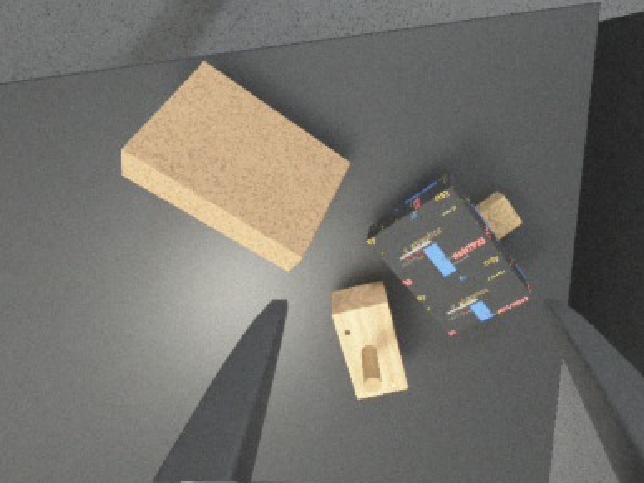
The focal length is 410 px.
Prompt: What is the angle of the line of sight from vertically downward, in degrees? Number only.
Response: 21

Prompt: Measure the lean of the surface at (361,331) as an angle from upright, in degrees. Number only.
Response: 90

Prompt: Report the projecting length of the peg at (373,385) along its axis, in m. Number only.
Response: 0.063

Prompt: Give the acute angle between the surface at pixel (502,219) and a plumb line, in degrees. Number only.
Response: 90

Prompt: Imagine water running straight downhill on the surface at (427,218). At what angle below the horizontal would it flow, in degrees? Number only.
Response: 14

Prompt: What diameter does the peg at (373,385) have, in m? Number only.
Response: 0.021

